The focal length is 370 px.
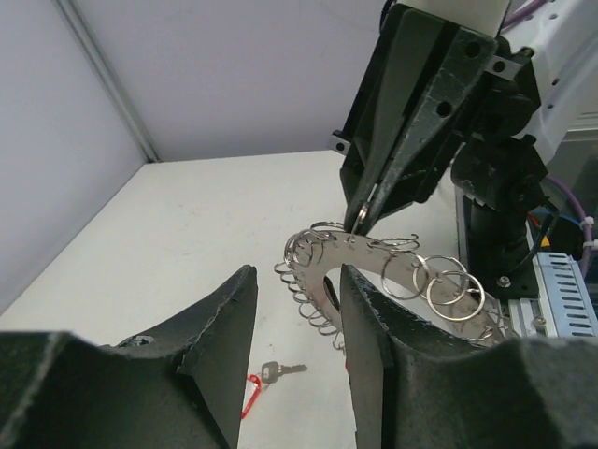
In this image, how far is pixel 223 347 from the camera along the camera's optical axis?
3.39 inches

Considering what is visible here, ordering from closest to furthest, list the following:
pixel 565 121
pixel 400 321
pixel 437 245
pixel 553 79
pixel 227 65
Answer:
pixel 400 321, pixel 553 79, pixel 565 121, pixel 437 245, pixel 227 65

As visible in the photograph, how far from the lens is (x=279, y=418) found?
14.62 inches

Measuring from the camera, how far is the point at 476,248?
46.2 centimetres

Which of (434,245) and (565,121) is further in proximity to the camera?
(434,245)

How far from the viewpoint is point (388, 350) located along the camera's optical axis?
71mm

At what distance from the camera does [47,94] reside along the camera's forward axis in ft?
2.27

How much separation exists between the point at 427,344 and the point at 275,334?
395 mm

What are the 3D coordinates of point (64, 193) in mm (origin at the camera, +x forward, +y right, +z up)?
(719, -467, 69)

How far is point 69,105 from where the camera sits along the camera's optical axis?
0.73 m

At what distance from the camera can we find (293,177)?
27.28 inches

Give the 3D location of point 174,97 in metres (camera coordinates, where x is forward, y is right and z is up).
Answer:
(0.813, -0.279, 0.291)

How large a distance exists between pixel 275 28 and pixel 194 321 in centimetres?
68.6

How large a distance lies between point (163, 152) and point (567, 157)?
2.834 feet

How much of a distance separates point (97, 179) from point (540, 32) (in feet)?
2.66

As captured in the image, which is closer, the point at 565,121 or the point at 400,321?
the point at 400,321

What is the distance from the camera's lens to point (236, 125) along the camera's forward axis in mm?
822

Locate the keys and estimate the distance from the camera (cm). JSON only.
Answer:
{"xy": [278, 371], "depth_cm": 41.0}
